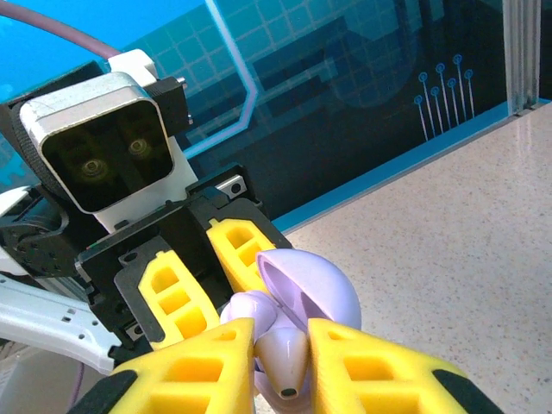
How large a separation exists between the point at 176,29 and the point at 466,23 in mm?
521

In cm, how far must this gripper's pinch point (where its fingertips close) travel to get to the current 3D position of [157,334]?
5.2

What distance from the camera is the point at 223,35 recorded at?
0.547 m

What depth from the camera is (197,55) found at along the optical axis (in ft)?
1.815

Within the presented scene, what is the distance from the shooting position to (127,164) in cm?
13.0

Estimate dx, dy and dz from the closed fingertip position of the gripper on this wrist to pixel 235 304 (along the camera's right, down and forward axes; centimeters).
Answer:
(-1.5, -0.4, 1.5)

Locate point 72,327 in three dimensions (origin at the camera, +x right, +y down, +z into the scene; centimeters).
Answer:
(-22.0, 12.6, 36.0)

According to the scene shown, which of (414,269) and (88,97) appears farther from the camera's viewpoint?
(414,269)

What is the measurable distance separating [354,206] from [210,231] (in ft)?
1.715

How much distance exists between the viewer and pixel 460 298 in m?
0.416

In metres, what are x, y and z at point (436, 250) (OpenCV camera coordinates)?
(0.231, 0.058, 0.486)

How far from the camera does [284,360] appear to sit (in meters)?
0.083

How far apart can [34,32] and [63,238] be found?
433 mm

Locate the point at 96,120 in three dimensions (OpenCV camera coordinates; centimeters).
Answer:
(-6.1, -3.0, 11.2)

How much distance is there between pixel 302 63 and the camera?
59.4 cm

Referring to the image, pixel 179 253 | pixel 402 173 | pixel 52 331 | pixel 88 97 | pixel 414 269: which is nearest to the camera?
pixel 88 97

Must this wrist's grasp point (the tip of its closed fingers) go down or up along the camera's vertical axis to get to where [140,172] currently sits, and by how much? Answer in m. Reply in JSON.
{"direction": "up", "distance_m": 0.050}

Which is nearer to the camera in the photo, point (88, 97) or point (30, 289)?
point (88, 97)

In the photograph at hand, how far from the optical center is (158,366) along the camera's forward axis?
65mm

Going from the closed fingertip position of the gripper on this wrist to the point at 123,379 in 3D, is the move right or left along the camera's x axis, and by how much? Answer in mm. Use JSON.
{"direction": "left", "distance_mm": 29}

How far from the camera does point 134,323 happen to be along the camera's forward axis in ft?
0.567

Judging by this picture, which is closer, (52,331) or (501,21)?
(52,331)

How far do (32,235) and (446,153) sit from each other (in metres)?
0.664

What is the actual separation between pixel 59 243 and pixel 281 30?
487 millimetres

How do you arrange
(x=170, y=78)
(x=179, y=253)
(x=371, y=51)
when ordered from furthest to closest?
(x=371, y=51) → (x=179, y=253) → (x=170, y=78)

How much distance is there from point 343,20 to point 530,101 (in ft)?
1.439

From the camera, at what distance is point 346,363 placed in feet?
0.226
